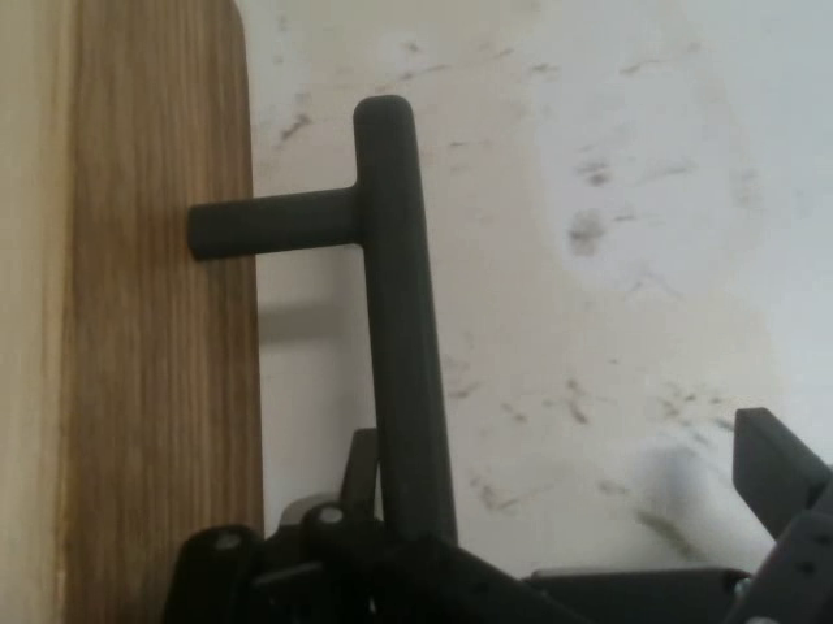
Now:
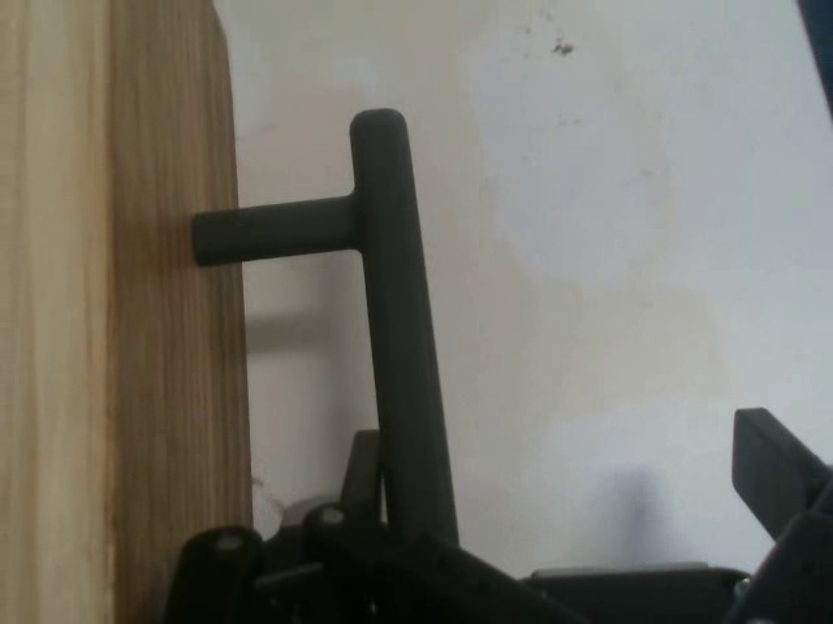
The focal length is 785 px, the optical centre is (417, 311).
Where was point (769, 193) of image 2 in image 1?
out of view
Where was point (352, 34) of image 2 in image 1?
out of view
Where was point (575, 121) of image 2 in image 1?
out of view
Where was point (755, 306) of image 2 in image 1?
out of view
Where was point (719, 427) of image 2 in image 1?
out of view
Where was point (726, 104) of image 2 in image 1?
out of view
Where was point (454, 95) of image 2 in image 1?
out of view
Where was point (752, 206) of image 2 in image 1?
out of view
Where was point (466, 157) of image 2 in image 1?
out of view
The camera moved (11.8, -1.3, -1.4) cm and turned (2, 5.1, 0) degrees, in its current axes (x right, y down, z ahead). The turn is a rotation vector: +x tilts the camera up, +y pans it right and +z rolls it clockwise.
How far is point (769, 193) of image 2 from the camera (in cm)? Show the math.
Match in image 1: out of view, so can't triangulate
Depth ≈ 26.7 cm
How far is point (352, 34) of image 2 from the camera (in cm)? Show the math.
Match in image 1: out of view, so can't triangulate
Depth ≈ 29.2 cm
